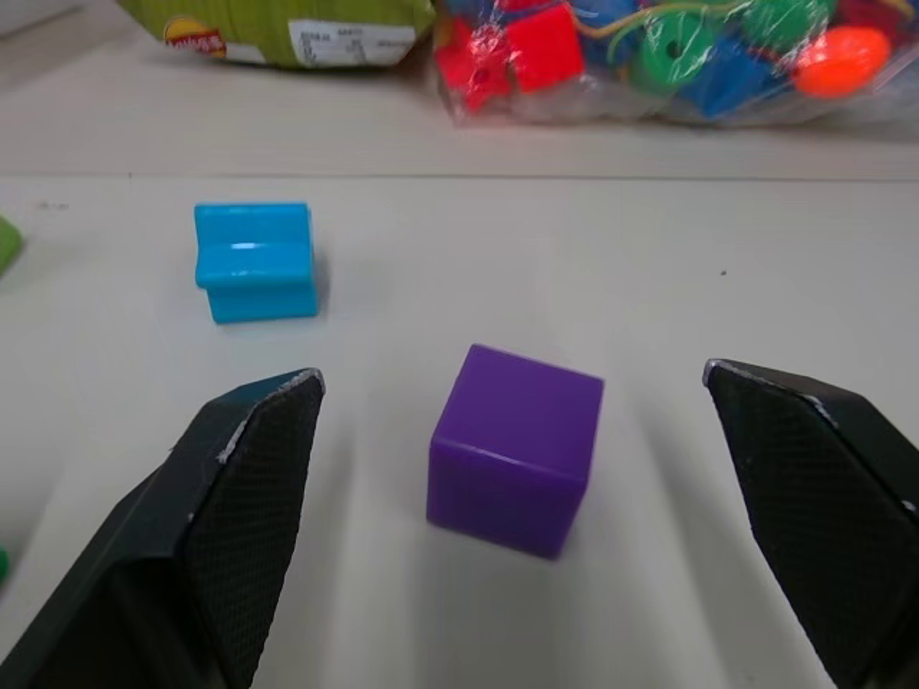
From the viewpoint of this photo, the blue block at (256, 261) is 15.1 cm away.
The purple cube at (516, 450) is approximately 2.8 cm in width.
The width of the blue block at (256, 261) is 3.1 cm.
In the comparison between the green snack packet at (274, 26) and the purple cube at (516, 450), the closer to the camera is the purple cube.
